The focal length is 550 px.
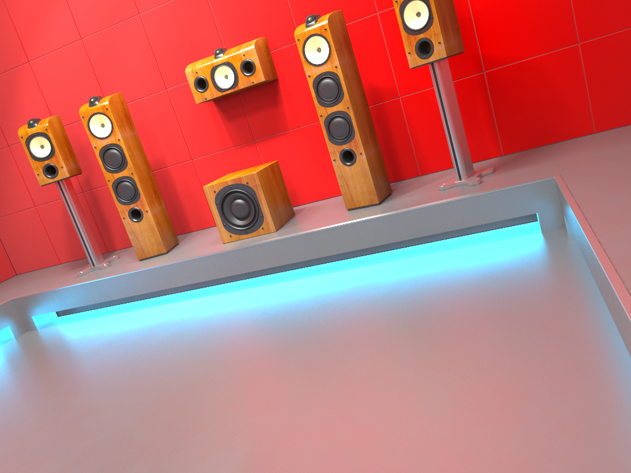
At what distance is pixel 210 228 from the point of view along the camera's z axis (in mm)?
3943

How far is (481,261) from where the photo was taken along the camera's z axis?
2.44m

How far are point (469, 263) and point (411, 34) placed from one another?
115 centimetres

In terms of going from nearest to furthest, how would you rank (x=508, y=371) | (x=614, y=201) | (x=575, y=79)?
(x=508, y=371) → (x=614, y=201) → (x=575, y=79)

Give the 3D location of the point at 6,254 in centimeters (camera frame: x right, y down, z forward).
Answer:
(-260, 15, 460)

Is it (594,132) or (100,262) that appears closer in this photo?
(594,132)

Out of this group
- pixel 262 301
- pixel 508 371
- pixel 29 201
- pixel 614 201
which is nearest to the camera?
pixel 508 371

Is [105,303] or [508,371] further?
[105,303]

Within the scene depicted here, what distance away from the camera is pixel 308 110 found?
11.4 ft

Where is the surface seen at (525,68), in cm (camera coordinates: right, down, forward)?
(117, -94, 306)

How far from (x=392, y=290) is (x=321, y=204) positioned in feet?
4.02

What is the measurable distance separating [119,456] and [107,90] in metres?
2.83

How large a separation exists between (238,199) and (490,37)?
1.69 meters

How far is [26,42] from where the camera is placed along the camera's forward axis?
12.8 ft

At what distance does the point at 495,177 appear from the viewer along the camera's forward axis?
2780 millimetres

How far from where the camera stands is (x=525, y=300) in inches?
77.1

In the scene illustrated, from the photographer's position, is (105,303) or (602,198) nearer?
(602,198)

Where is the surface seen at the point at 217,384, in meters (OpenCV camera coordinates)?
(-0.37, 0.56, 2.07)

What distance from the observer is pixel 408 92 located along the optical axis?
328 centimetres

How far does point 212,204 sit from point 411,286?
1353 millimetres

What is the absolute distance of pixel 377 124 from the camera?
133 inches

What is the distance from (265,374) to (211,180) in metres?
2.11

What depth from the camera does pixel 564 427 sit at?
1.29m
